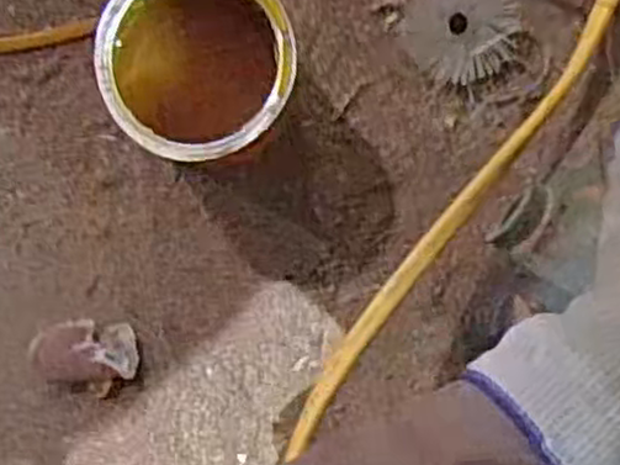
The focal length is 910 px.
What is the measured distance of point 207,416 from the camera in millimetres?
410

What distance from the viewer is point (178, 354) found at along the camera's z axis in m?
0.410

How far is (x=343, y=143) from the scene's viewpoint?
1.354ft

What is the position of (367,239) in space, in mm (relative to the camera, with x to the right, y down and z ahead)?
(25, 4, 413)

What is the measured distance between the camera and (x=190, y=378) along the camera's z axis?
41.0 centimetres

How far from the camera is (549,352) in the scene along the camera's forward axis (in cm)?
25.7

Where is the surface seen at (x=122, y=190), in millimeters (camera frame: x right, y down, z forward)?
(-86, -19, 411)

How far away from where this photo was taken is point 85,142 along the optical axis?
41.0 centimetres

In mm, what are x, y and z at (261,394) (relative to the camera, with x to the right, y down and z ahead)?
(-23, 74, 411)

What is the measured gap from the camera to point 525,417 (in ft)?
0.816

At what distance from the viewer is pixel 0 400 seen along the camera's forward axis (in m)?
0.404

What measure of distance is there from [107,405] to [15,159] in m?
0.120

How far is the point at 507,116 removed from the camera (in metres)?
0.410
